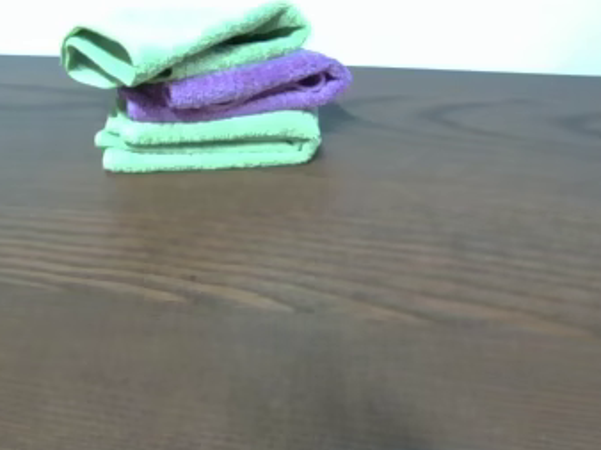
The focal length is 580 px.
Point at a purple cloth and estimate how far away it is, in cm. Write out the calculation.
Pixel: (296, 82)
Opposite edges: (130, 117), (347, 70)
Span in the image = √((347 − 130)² + (117 − 70)²) = 222 px
Actual span ≈ 16.2 cm
Depth = focal length × actual span / span in the image = 580 × 16.2 / 222 = 42.3 cm
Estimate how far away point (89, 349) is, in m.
0.304
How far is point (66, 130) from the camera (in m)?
0.483
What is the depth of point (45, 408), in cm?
27.8
